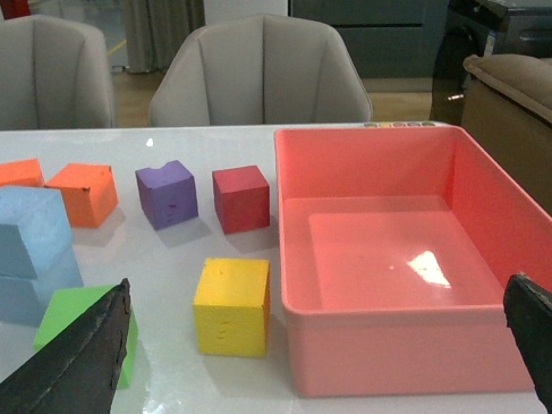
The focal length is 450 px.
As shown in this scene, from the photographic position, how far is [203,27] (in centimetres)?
101.5

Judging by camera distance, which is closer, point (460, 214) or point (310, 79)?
point (460, 214)

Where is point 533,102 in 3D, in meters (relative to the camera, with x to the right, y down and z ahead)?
(0.757, -0.308, 1.330)

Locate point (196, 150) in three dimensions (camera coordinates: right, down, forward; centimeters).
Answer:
(-14.0, -10.0, 78.6)

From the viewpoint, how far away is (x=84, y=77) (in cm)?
96.7

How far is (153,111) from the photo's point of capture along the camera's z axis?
937mm

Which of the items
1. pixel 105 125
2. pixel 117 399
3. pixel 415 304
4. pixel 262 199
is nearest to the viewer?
pixel 117 399

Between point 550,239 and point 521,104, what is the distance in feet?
3.80

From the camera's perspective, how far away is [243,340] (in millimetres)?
397

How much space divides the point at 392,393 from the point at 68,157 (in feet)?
2.13

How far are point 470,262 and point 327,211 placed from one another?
0.609ft

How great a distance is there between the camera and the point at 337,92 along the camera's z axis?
975 mm

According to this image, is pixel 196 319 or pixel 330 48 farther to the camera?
pixel 330 48

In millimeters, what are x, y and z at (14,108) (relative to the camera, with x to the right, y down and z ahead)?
(-624, -235, 1042)

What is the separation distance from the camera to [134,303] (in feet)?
1.54

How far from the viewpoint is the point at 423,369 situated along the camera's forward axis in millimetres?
354

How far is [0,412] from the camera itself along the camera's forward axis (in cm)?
6.5

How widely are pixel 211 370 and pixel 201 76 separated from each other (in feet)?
2.49

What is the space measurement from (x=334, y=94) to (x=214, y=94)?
10.80 inches

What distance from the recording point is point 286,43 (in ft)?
3.33

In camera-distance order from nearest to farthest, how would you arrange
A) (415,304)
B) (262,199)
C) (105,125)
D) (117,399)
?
(117,399), (415,304), (262,199), (105,125)

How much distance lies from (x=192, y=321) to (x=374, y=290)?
191 millimetres
